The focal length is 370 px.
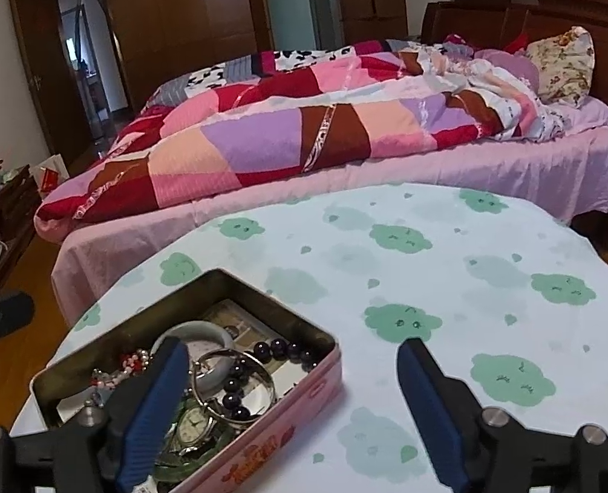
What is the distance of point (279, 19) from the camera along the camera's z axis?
133.43 inches

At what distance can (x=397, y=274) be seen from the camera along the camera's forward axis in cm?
35.4

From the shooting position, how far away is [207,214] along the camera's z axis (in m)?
0.851

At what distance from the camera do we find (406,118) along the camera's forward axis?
0.982 m

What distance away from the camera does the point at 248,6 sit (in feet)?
8.849

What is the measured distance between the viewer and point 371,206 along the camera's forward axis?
45.4 cm

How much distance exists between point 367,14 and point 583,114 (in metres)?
2.459

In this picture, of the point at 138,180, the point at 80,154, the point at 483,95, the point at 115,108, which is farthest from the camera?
the point at 115,108

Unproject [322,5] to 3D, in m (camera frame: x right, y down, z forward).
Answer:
(0.209, -2.375, 3.090)

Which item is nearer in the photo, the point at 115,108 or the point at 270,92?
the point at 270,92

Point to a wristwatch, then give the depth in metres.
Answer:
[196,425], 0.222 metres

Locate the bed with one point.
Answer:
(360,126)

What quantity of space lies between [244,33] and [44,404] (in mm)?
3283

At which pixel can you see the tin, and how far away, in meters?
(299, 395), 0.216 meters

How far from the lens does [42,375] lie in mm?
220

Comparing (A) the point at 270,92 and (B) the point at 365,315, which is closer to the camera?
(B) the point at 365,315

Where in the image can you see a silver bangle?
(236, 383)

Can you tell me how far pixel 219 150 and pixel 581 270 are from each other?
0.802 meters

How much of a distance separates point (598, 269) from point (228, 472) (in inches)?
15.21

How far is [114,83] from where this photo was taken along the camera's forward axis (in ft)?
13.081

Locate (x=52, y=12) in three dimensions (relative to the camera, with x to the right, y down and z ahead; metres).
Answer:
(-2.607, -2.485, 2.645)
